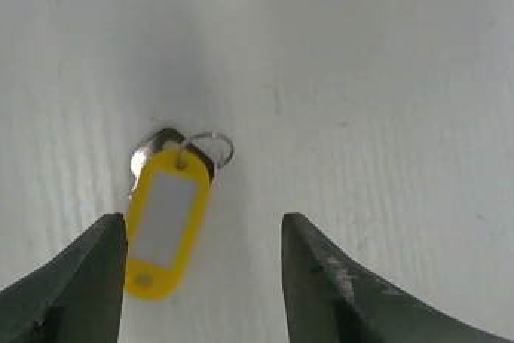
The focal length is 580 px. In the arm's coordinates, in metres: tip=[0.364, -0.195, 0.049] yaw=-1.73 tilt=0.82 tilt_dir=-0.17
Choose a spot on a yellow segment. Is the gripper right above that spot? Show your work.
Yellow segment: pixel (181, 196)
Spot straight below the gripper: (200, 207)
Error right in the image: about -0.006 m
Error up in the image: about 0.003 m
Image right, in the arm's axes = (cos(yaw), sin(yaw)) = (cos(-1.73), sin(-1.73)) = (-0.159, -0.987)
Image up, in the arm's axes = (-sin(yaw), cos(yaw)) = (0.987, -0.159)
Move = error right * image right + error up * image up = -0.006 * (-0.159, -0.987) + 0.003 * (0.987, -0.159) = (0.004, 0.005) m
Target = tip + move = (0.364, -0.195) + (0.004, 0.005) = (0.368, -0.190) m
Length of the move = sqrt(0.004^2 + 0.005^2) = 0.006 m
Lined up (within 0.02 m)? 0.006 < 0.02, so yes
